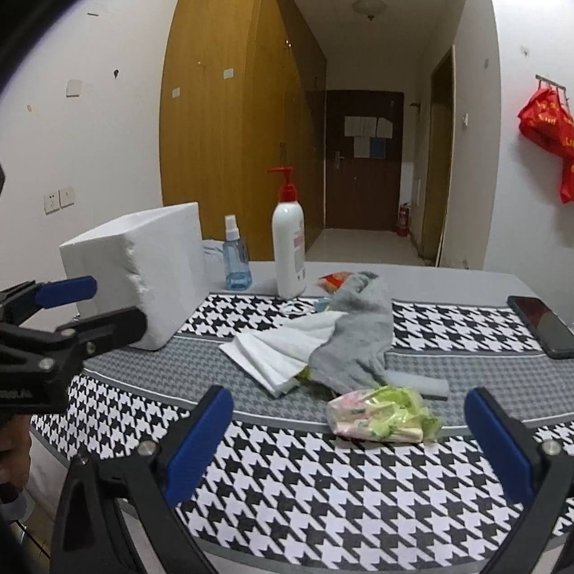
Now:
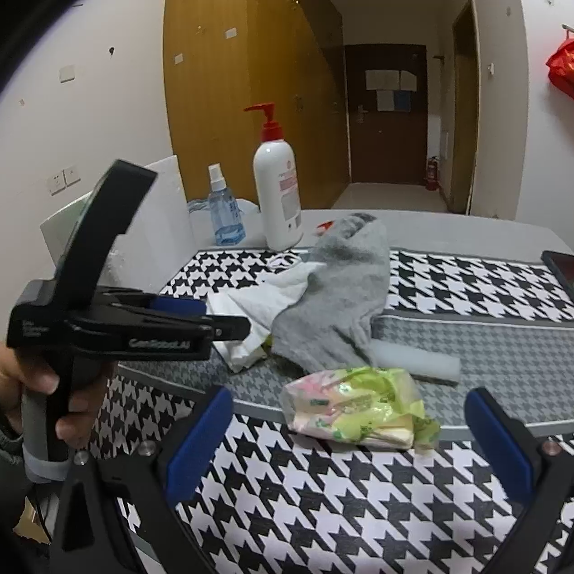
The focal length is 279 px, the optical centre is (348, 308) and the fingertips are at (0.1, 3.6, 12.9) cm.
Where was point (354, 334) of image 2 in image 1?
[373, 364]
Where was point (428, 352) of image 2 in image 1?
[424, 377]
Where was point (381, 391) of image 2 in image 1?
[400, 401]
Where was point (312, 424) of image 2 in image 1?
[354, 426]
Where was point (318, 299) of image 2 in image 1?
[341, 340]
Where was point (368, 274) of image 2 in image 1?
[377, 321]
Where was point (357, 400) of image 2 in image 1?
[383, 408]
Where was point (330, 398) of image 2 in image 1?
[366, 408]
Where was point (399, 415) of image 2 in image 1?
[413, 416]
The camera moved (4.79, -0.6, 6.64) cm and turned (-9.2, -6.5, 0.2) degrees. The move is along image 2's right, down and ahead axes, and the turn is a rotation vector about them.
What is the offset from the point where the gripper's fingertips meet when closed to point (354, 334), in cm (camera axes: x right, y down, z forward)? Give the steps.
Match in image 1: (373, 364)
Lens distortion: small
Without the rotation = (373, 364) rotated by (9.2, 6.5, -0.2) degrees = (405, 319)
Disparity in x = 405 - 354 = 51 px
Pixels from centre = 405 - 348 = 57 px
Depth = (focal length * move right - pixels from centre * move ahead) / disparity = (279 * 4.79 - 57 * 6.64) / 51 = (1336.41 - 378.48) / 51 = 957.93 / 51 = 18.8 cm
Right of the camera = (x - centre x) * depth / focal length = (354 - 348) * 18.8 / 279 = 0.4 cm
Down from the camera = (y - centre y) * depth / focal length = (334 - 308) * 18.8 / 279 = 1.8 cm
From the fingertips = (right, down, depth) - fingertips = (0.4, 1.8, 18.8) - (0.1, 3.6, 12.9) = (0.3, -1.8, 5.9) cm
Between the fingers? no
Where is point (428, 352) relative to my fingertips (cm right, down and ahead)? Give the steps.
Match in image 1: (424, 377)
Lens distortion: too large to triangulate
Estimated depth ~ 19.6 cm
Right of the camera ~ 5.9 cm
Down from the camera ~ 3.2 cm
From the fingertips = (right, down, depth) - fingertips = (5.9, 3.2, 19.6) - (0.1, 3.6, 12.9) = (5.8, -0.4, 6.7) cm
Between the fingers? no
